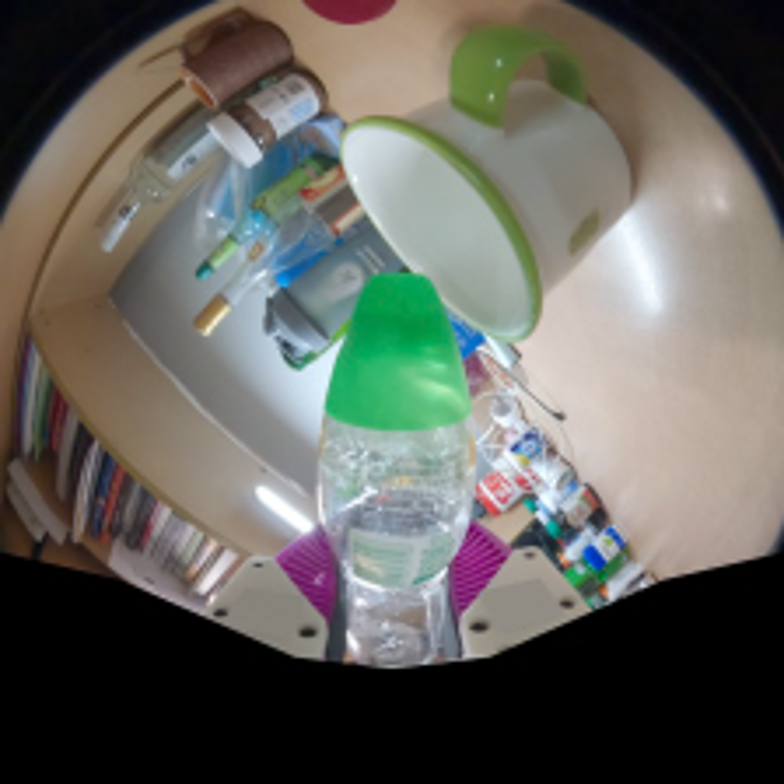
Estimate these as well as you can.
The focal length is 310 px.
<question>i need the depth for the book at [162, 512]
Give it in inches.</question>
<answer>13.3 inches</answer>
